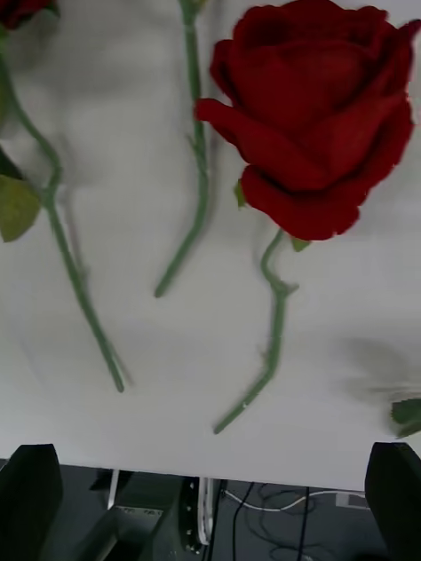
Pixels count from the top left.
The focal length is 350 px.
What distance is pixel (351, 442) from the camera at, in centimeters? 29.3 centimeters
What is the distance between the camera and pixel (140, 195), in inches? 8.2 inches
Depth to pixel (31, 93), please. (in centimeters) 18.7 centimeters
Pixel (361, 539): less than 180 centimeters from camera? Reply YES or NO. YES
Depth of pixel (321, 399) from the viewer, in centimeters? 27.2 centimeters
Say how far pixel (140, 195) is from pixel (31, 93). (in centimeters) 7.9 centimeters
